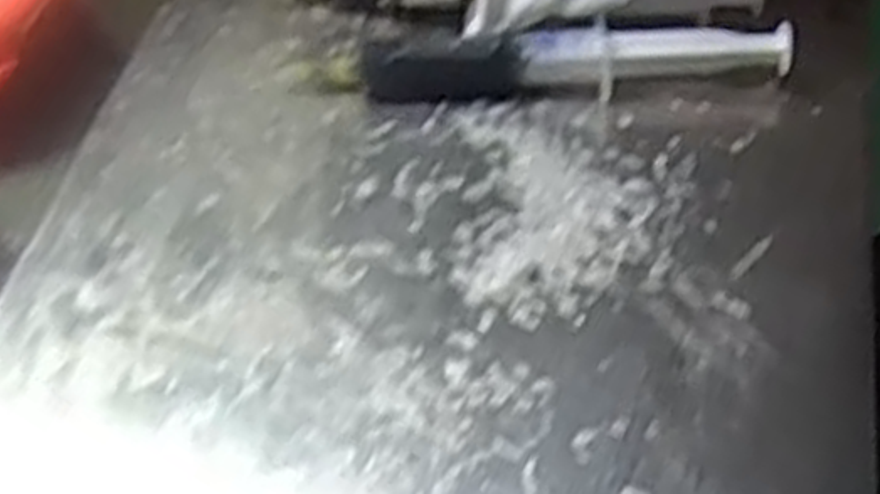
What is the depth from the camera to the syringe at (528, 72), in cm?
40.8
